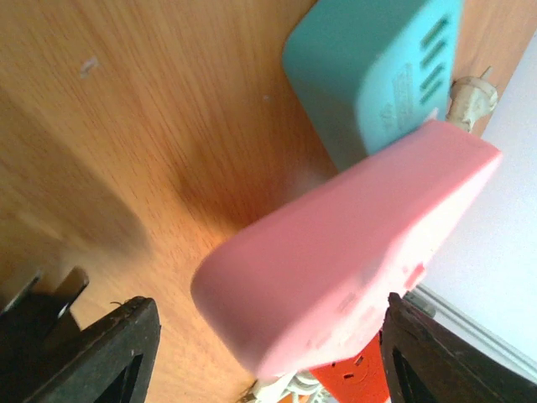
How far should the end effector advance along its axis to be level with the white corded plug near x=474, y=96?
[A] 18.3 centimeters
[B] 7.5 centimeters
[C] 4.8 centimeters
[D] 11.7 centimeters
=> A
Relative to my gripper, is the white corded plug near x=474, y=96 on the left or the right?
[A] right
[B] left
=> A
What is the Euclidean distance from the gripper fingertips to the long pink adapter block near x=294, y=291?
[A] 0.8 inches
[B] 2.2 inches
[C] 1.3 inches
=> A
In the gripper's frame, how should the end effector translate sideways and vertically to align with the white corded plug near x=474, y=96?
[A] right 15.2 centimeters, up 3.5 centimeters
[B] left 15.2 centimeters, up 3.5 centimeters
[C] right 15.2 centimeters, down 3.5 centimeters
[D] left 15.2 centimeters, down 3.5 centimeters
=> A
